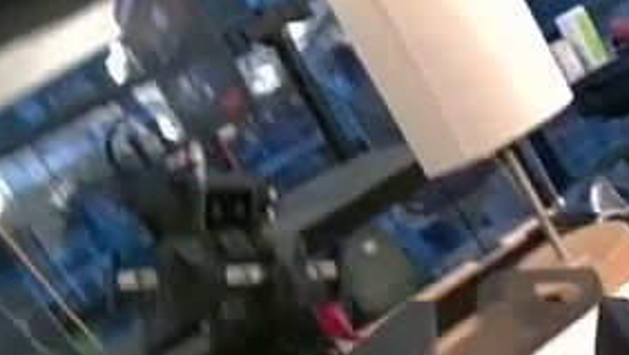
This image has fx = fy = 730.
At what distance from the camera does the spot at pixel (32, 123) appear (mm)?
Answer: Roughly 3736mm
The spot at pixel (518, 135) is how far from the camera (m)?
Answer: Roughly 0.592m
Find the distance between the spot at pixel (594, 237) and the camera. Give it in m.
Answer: Roughly 0.670m
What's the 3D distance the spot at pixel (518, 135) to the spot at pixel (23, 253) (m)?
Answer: Roughly 3.507m
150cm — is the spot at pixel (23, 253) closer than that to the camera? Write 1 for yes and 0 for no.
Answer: 0
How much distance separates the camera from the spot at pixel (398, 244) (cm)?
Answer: Roughly 358.7cm
